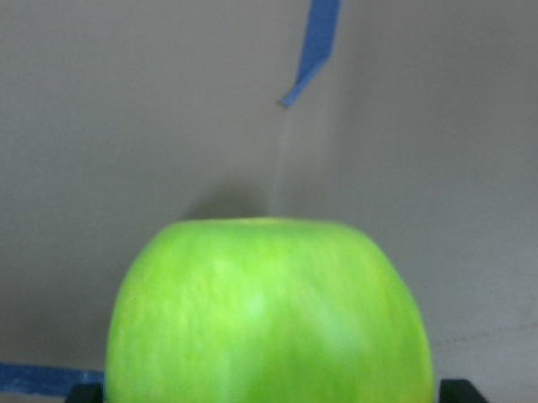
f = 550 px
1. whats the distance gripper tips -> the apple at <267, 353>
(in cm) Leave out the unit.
3.5
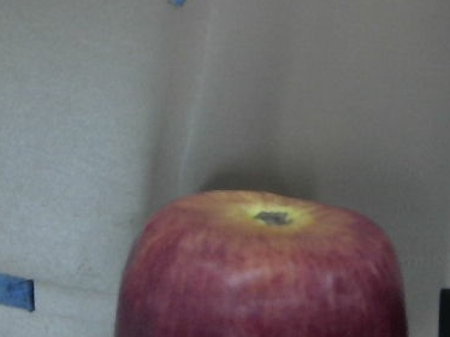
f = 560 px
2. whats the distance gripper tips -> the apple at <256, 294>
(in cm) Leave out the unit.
3.4
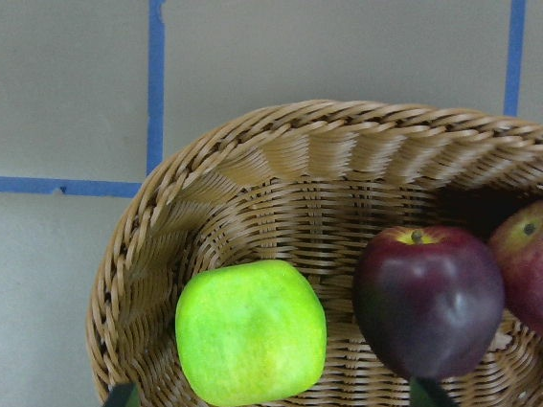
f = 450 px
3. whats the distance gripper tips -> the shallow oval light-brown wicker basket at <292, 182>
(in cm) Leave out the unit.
14.4
